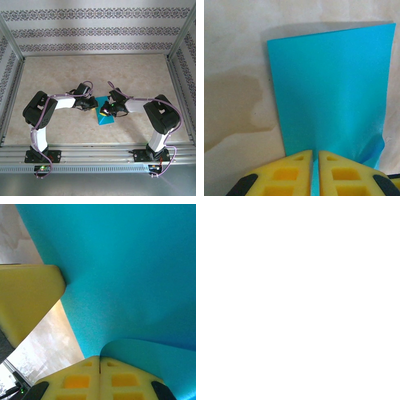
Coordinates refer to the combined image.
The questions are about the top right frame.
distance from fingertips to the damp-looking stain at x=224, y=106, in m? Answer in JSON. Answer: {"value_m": 0.059}
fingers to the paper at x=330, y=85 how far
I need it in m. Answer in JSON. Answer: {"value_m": 0.043}
